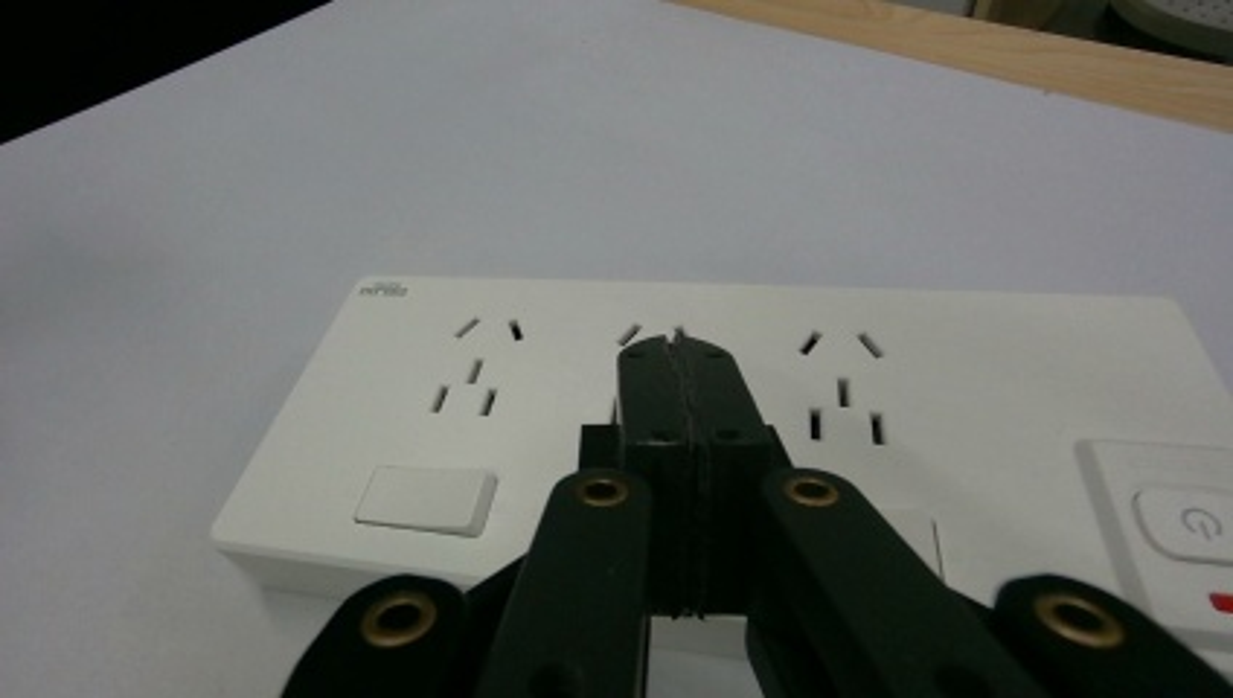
The width of the push switch near column 428, row 501 is 13 mm.
The power strip is at a depth of 132 mm.
